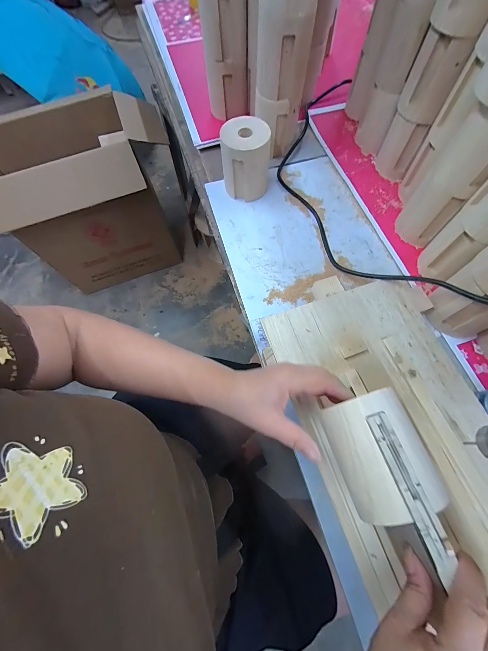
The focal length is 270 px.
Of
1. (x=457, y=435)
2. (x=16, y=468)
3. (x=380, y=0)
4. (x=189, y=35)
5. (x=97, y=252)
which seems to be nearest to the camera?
(x=16, y=468)

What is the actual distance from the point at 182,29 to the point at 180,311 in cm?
88.8

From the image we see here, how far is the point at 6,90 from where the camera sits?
5.828 ft

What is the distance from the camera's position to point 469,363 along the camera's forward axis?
0.376 m

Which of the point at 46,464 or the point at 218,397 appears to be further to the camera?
the point at 218,397

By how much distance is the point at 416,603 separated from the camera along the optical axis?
203 mm

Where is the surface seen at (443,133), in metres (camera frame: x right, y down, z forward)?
(0.285, -0.273, 0.386)

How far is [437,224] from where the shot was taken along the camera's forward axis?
1.338 ft

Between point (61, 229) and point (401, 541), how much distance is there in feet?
3.759

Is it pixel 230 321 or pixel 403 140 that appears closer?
pixel 403 140

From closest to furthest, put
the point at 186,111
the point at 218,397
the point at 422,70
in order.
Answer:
the point at 218,397 < the point at 422,70 < the point at 186,111

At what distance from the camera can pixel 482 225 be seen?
32.4 cm

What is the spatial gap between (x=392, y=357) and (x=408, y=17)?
0.486 meters

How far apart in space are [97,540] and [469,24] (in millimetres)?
621

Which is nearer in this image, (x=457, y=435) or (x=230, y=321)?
(x=457, y=435)

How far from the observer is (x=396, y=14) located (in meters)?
0.403

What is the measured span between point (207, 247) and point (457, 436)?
46.62 inches

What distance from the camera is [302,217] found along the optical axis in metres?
0.487

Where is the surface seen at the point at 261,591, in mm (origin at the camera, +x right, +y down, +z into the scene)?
(22, 343, 349)

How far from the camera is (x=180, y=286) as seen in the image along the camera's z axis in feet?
4.103

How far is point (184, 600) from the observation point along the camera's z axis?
0.171 m

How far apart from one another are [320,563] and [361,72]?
84.7cm

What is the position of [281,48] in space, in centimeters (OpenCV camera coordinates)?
(5.5, -41.1, 40.3)
